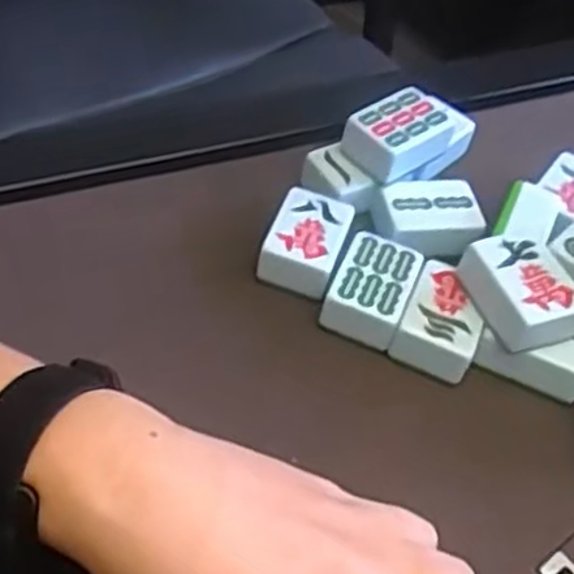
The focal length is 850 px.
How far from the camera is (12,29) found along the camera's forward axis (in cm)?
103.1

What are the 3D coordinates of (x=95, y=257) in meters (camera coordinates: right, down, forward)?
(-0.123, -0.019, 0.539)

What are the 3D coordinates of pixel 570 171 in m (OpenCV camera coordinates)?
(0.163, -0.067, 0.507)

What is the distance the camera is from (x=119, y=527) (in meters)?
0.253

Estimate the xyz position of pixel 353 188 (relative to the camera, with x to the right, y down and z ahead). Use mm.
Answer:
(36, -55, 472)

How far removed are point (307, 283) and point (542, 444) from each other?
13.3 centimetres

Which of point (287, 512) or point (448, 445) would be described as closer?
point (287, 512)

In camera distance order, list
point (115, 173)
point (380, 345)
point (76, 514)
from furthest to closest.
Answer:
point (115, 173), point (380, 345), point (76, 514)

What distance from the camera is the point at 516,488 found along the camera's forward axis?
396 mm

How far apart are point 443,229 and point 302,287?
86 mm

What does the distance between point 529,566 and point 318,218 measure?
0.191 metres

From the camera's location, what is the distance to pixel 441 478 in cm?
39.5

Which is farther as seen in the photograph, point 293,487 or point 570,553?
point 570,553

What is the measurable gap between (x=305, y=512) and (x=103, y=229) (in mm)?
286

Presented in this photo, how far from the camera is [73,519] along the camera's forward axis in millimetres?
255

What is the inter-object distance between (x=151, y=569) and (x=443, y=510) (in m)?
0.171

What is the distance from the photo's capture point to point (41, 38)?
1057 mm

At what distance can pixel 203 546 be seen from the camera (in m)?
0.256

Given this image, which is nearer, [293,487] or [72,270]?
[293,487]

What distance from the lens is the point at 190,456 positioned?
273 mm

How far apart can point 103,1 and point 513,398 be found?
2.713 feet

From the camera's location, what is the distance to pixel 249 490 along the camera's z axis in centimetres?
27.5

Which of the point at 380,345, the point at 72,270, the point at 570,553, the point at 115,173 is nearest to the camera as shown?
the point at 570,553
